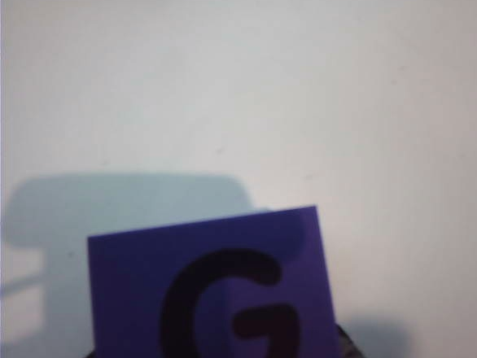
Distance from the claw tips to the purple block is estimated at 2.9 cm.
